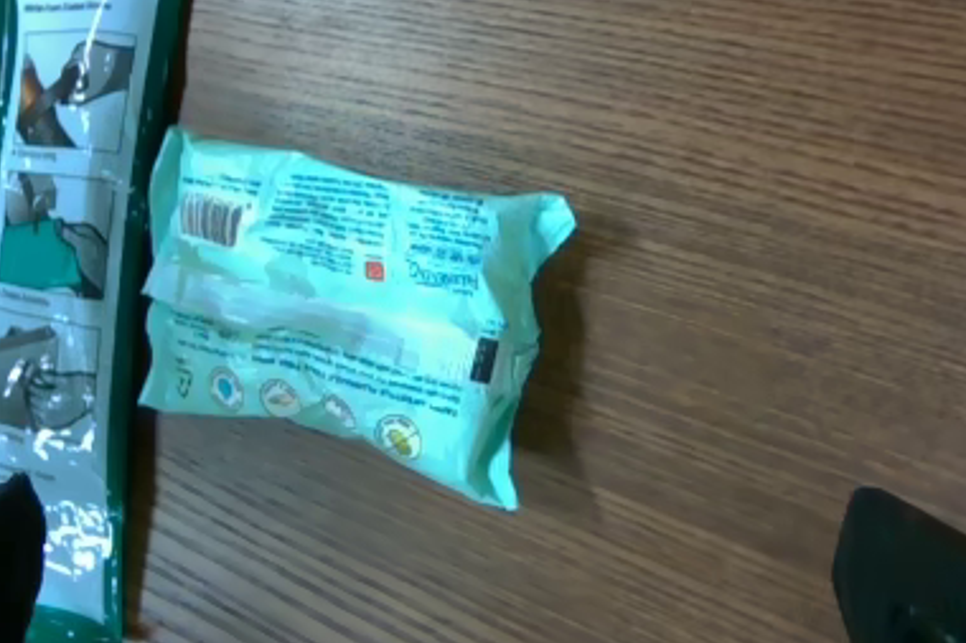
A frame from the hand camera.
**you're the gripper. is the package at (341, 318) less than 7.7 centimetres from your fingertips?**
No.

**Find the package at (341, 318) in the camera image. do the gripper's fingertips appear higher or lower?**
Lower.

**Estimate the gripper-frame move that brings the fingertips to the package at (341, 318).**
2.6 centimetres to the left, 3.9 centimetres down and 11.1 centimetres forward.

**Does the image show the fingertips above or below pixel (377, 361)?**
Below.

